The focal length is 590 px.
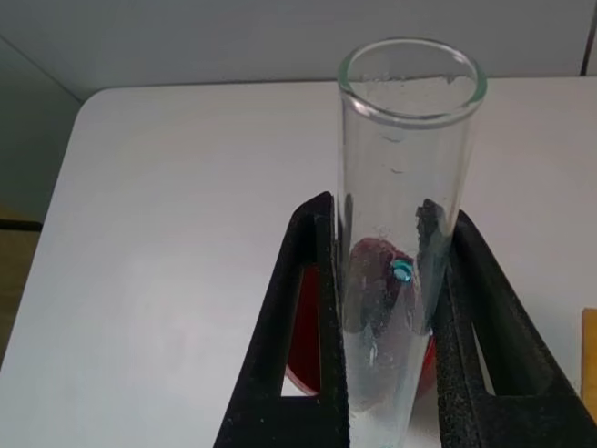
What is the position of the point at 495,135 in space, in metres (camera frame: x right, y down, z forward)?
(0.133, -0.060, 0.389)

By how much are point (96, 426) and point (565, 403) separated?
386 millimetres

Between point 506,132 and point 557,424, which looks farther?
point 506,132

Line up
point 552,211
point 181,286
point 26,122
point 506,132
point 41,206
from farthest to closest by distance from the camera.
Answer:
point 41,206 → point 26,122 → point 181,286 → point 506,132 → point 552,211

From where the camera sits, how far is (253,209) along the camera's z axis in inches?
16.75

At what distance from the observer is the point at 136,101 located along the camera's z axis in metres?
0.496

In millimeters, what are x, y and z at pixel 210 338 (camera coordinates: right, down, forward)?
(-59, 77, 399)

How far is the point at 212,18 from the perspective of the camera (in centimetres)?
39.2

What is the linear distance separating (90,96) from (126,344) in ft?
0.785

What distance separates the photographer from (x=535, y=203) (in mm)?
364

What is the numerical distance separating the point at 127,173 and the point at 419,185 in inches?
16.18

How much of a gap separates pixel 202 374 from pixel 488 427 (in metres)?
0.337

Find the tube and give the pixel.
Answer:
(410, 140)

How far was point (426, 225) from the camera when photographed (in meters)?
0.097

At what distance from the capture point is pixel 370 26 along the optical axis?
37.2 centimetres

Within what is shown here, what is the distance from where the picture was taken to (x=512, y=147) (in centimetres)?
38.2

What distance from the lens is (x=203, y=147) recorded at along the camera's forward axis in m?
0.459

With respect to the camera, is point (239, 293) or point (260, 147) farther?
point (260, 147)
